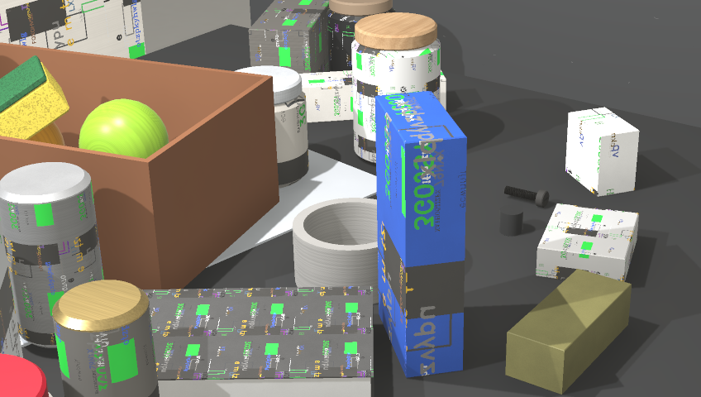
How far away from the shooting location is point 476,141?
1.204 meters

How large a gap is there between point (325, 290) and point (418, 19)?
36.7 cm

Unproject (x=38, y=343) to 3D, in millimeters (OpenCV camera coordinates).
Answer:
(-225, 105, 861)

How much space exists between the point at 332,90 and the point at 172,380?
0.540m

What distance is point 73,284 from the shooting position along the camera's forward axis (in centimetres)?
84.5

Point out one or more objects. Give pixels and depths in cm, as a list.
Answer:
- box (421,231): 77.6 cm

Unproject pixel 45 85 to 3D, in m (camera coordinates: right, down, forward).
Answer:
(-0.253, -0.094, 0.993)

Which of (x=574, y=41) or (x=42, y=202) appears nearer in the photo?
(x=42, y=202)

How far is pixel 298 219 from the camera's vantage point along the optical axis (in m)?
0.943

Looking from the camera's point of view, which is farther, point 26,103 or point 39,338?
point 26,103

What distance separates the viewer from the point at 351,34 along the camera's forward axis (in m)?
1.334

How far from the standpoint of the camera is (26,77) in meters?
1.010

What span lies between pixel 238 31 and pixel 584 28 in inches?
18.67

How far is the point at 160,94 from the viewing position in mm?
1080

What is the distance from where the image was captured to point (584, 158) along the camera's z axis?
1.089m

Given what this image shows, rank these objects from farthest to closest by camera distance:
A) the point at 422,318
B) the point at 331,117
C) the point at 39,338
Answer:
the point at 331,117 → the point at 39,338 → the point at 422,318

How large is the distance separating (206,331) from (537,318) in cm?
22.9

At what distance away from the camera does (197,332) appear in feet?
2.694
